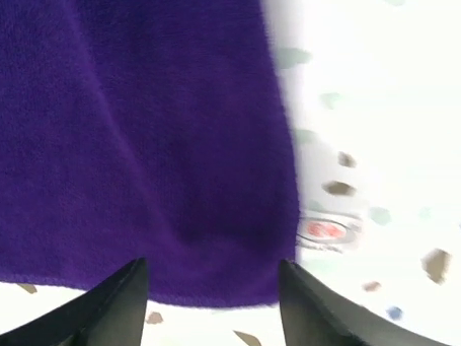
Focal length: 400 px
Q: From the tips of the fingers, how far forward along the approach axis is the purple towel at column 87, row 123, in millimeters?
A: 46 millimeters
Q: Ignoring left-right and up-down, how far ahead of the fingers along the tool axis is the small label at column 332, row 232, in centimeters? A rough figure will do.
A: 2 centimeters
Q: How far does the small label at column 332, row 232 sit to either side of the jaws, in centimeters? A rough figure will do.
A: 5 centimeters to the right
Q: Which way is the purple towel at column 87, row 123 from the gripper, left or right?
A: Left
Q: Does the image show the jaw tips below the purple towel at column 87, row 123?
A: Yes
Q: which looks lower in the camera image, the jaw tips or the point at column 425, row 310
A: The point at column 425, row 310
